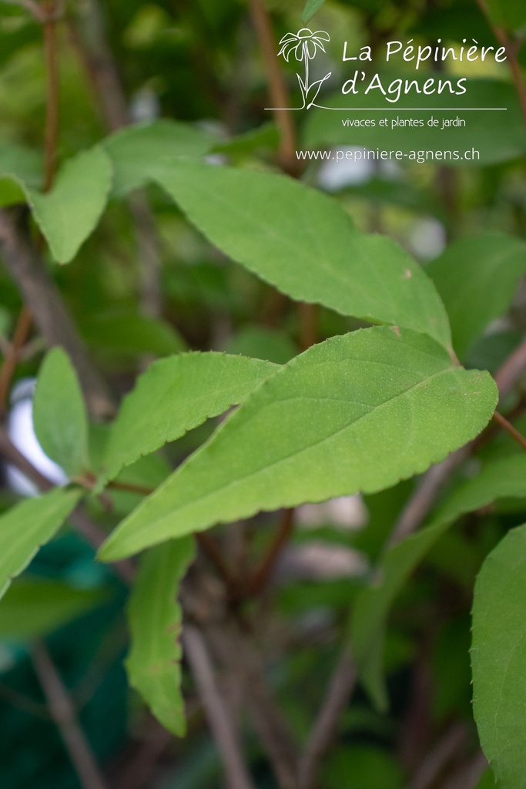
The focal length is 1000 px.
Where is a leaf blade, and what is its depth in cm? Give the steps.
Location: (322, 434)
Endpoints: (101, 551), (486, 374)
Apparent size = sqrt((486 - 101)**2 + (551 - 374)**2) = 424 px
Physical size ~ 7.0 cm
Depth = focal length * physical size / apparent size = 1000 * 7.0 / 424 = 16.5 cm
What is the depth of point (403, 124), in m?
0.242
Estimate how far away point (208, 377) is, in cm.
17.9
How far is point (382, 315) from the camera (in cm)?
19.3
